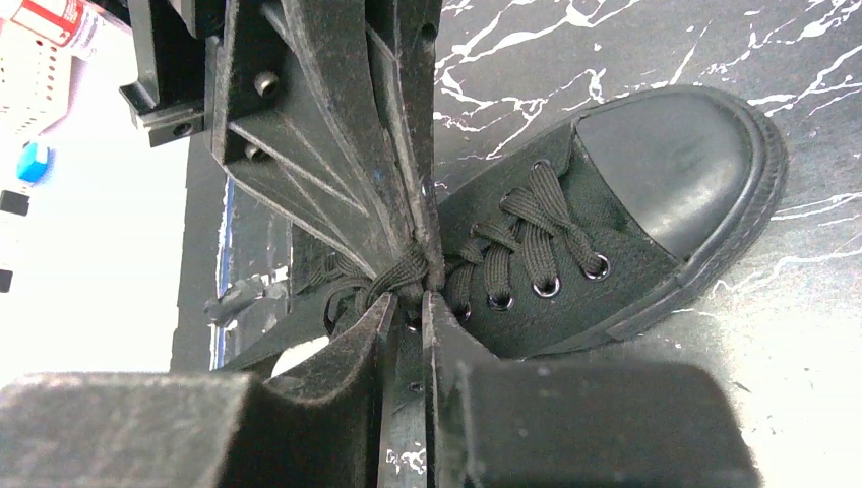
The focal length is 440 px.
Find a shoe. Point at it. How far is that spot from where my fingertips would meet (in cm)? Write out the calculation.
Where the fingertips would meet: pixel (408, 301), depth ≈ 14.9 cm
Shoe: pixel (635, 208), depth ≈ 14.4 cm
Ahead = object depth − fingertip depth = 14.4 − 14.9 = -0.5 cm
Right of the fingertips ≈ 7.5 cm
Down from the fingertips ≈ -3.1 cm
Distance = √(ahead² + right² + down²) = √((-0.5)² + 7.5² + (-3.1)²) = 8.1 cm
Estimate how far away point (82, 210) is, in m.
0.492
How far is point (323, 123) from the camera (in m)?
0.123
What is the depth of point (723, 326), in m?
0.159
